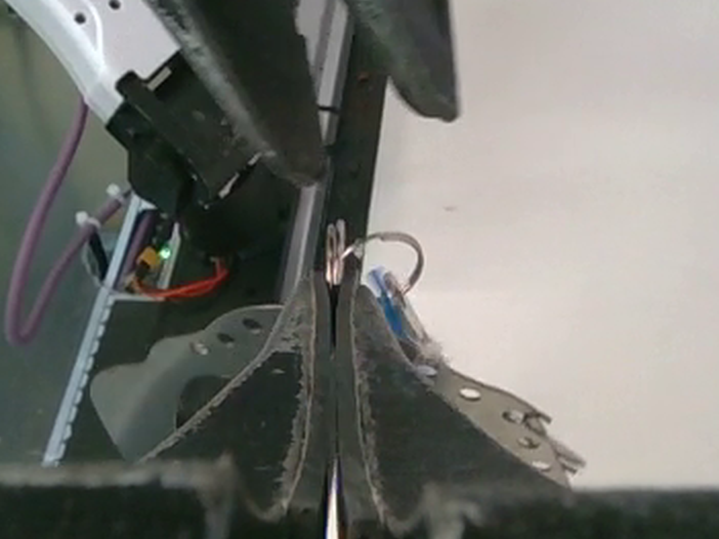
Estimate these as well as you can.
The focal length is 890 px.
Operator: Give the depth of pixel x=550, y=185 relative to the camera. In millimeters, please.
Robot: 540mm.
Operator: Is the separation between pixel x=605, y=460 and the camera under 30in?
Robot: Yes.
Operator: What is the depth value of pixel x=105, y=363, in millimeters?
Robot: 518mm.
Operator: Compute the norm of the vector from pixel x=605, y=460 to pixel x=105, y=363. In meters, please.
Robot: 0.282m.
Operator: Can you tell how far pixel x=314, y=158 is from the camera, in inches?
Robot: 6.2in.
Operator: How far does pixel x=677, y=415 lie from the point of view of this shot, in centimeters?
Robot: 44.7cm.
